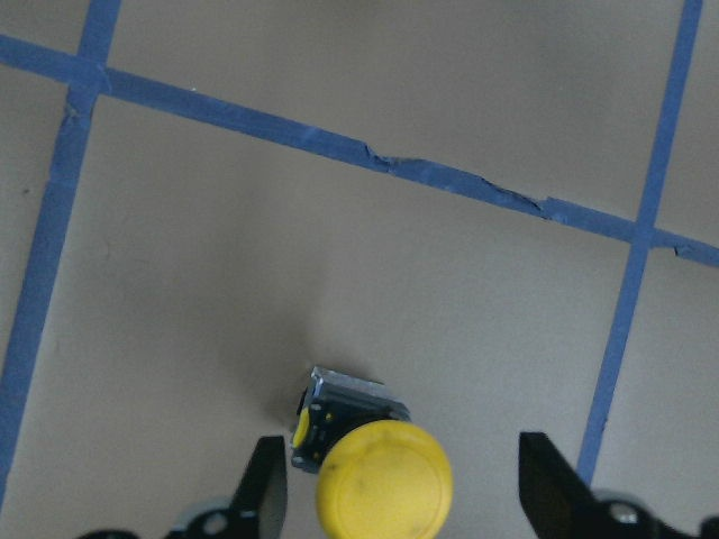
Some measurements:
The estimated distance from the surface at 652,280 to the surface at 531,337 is 66 mm.
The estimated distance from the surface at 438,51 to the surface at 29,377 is 201 mm.
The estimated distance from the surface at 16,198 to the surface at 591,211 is 230 mm.
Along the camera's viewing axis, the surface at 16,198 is 184 mm out.
